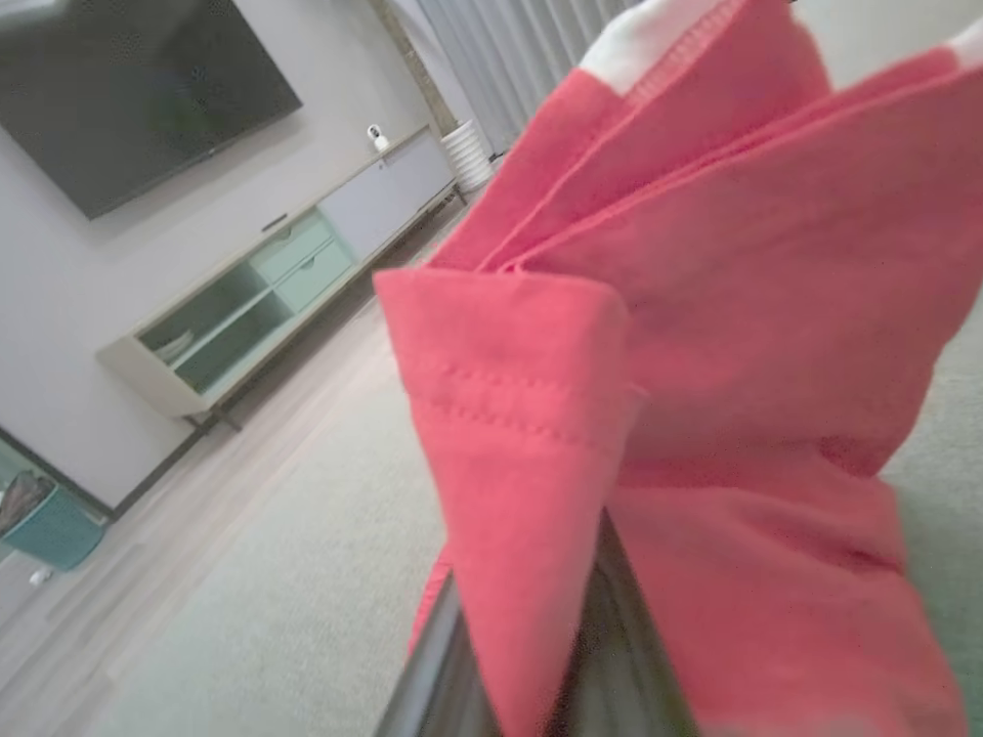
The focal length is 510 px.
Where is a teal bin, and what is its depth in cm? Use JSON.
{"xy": [50, 522], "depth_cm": 168.0}
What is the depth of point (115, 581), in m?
1.491
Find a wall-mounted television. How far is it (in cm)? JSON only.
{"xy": [104, 91], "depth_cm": 188.8}
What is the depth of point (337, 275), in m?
2.342
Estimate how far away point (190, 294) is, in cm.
184.6
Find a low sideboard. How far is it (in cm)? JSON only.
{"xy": [281, 296], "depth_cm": 213.3}
